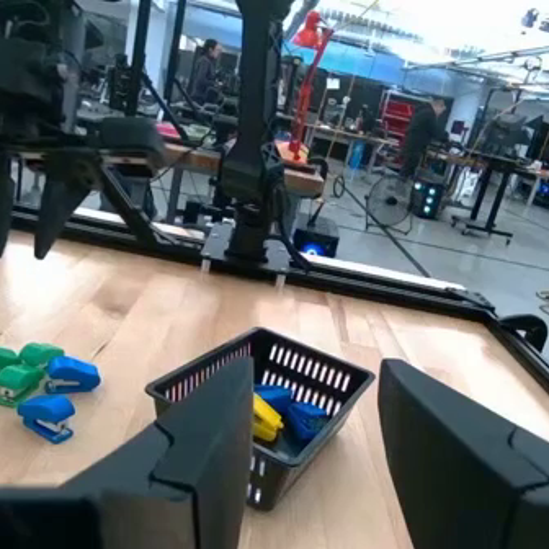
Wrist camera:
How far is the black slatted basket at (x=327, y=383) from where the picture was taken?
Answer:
43.8 cm
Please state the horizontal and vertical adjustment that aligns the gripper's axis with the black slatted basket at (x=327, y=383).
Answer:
Right 3.5 cm / down 16.8 cm
